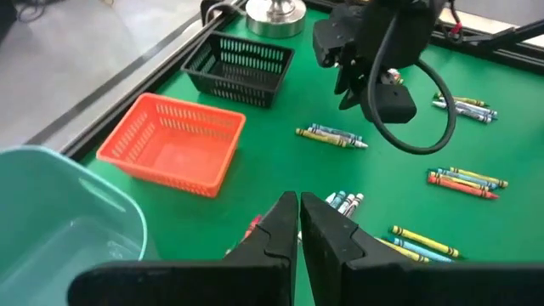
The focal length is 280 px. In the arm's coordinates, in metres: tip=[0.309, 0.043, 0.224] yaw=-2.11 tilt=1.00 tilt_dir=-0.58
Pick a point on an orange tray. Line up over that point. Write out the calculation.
Orange tray: at (171, 144)
Going straight down, the gripper lands at: (271, 302)
Offset right in the image ~ -0.150 m
Offset up in the image ~ 0.205 m
Image right, in the arm's axes = (cos(yaw), sin(yaw)) = (cos(-2.11), sin(-2.11)) = (-0.513, -0.858)
Image up, in the arm's axes = (-sin(yaw), cos(yaw)) = (0.858, -0.513)
Move = offset right * image right + offset up * image up = -0.150 * (-0.513, -0.858) + 0.205 * (0.858, -0.513) = (0.253, 0.024) m
Target = tip + move = (0.309, 0.043) + (0.253, 0.024) = (0.562, 0.067) m
Distance to move = sqrt(0.253**2 + 0.024**2) = 0.254 m
Lined up already (within 0.02 m)? 0.254 >= 0.02, so no
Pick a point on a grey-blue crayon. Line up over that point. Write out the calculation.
Grey-blue crayon: at (325, 128)
Going straight down, the gripper lands at: (271, 302)
Offset right in the image ~ 0.081 m
Offset up in the image ~ 0.240 m
Image right, in the arm's axes = (cos(yaw), sin(yaw)) = (cos(-2.11), sin(-2.11)) = (-0.513, -0.858)
Image up, in the arm's axes = (-sin(yaw), cos(yaw)) = (0.858, -0.513)
Move = offset right * image right + offset up * image up = 0.081 * (-0.513, -0.858) + 0.240 * (0.858, -0.513) = (0.164, -0.193) m
Target = tip + move = (0.309, 0.043) + (0.164, -0.193) = (0.473, -0.150) m
Distance to move = sqrt(0.164**2 + (-0.193)**2) = 0.253 m
Lined up already (within 0.02 m)? 0.253 >= 0.02, so no
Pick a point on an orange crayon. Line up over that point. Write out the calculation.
Orange crayon: at (446, 183)
Going straight down, the gripper lands at: (271, 302)
Offset right in the image ~ 0.241 m
Offset up in the image ~ 0.148 m
Image right, in the arm's axes = (cos(yaw), sin(yaw)) = (cos(-2.11), sin(-2.11)) = (-0.513, -0.858)
Image up, in the arm's axes = (-sin(yaw), cos(yaw)) = (0.858, -0.513)
Move = offset right * image right + offset up * image up = 0.241 * (-0.513, -0.858) + 0.148 * (0.858, -0.513) = (0.003, -0.283) m
Target = tip + move = (0.309, 0.043) + (0.003, -0.283) = (0.312, -0.240) m
Distance to move = sqrt(0.003**2 + (-0.283)**2) = 0.283 m
Lined up already (within 0.02 m)? 0.283 >= 0.02, so no
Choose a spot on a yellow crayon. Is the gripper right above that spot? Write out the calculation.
Yellow crayon: at (503, 184)
Going straight down, the gripper lands at: (271, 302)
Offset right in the image ~ 0.324 m
Offset up in the image ~ 0.148 m
Image right, in the arm's axes = (cos(yaw), sin(yaw)) = (cos(-2.11), sin(-2.11)) = (-0.513, -0.858)
Image up, in the arm's axes = (-sin(yaw), cos(yaw)) = (0.858, -0.513)
Move = offset right * image right + offset up * image up = 0.324 * (-0.513, -0.858) + 0.148 * (0.858, -0.513) = (-0.039, -0.354) m
Target = tip + move = (0.309, 0.043) + (-0.039, -0.354) = (0.270, -0.311) m
Distance to move = sqrt((-0.039)**2 + (-0.354)**2) = 0.356 m
Lined up (within 0.02 m)? 0.356 >= 0.02, so no
